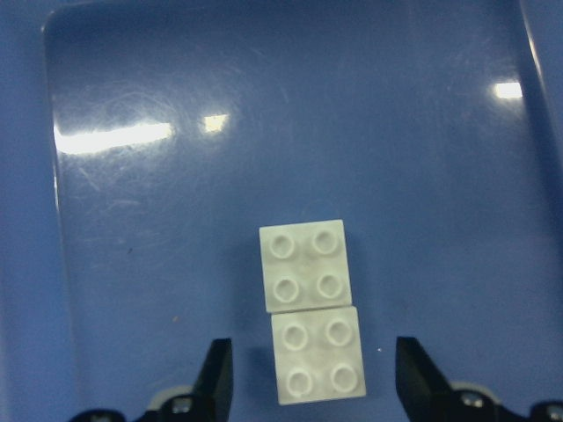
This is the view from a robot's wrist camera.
Query: how far is the hand from the block near (x=318, y=347) at the finger tips
Use centimetres.
Result: 1.2
